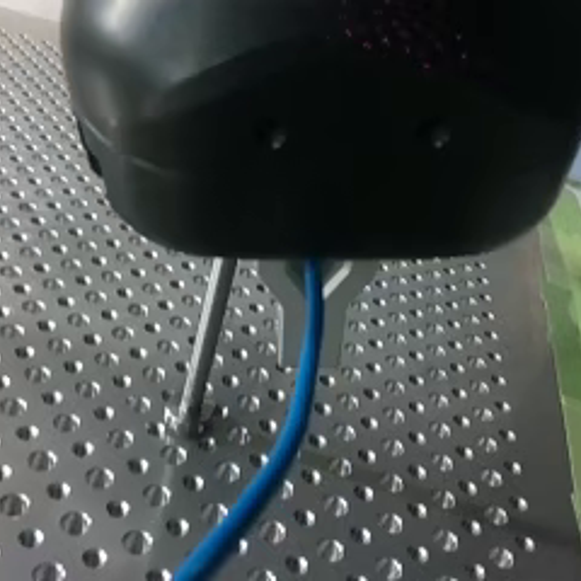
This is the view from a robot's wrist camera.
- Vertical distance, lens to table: 19 centimeters.
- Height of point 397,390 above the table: 0 centimeters.
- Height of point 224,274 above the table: 7 centimeters.
